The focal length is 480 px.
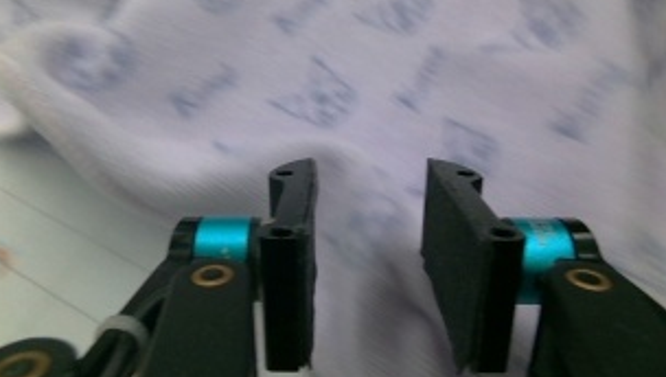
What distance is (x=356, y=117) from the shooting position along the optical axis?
0.171 m

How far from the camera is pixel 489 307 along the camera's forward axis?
0.076 m

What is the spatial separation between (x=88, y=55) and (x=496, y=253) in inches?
6.08

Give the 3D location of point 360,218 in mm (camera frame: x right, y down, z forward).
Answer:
(8, 9, 141)

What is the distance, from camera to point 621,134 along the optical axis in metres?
0.156

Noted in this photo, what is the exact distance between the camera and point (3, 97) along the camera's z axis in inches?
7.21

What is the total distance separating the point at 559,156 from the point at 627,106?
0.108ft

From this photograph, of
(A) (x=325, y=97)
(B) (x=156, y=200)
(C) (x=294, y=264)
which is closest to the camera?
(C) (x=294, y=264)

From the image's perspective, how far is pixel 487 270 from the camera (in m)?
0.075

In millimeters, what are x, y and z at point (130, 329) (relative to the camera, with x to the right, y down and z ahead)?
(-28, 19, 64)

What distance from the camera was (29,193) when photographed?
0.537 feet

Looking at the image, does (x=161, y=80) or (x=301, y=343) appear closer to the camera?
(x=301, y=343)

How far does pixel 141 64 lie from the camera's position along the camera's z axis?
16.8 cm

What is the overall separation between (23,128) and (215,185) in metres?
0.099

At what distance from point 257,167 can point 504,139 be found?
86 millimetres

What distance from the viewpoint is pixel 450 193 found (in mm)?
92

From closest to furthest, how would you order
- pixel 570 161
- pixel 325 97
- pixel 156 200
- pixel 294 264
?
pixel 294 264, pixel 156 200, pixel 570 161, pixel 325 97

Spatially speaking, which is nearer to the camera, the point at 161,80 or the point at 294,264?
the point at 294,264

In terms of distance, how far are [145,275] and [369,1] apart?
0.136 metres

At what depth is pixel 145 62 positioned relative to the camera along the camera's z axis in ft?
0.554

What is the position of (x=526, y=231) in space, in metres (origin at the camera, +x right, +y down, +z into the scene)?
(0.034, 0.007, 0.084)

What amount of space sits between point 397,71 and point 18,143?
14.5cm

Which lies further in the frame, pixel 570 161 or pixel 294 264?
pixel 570 161
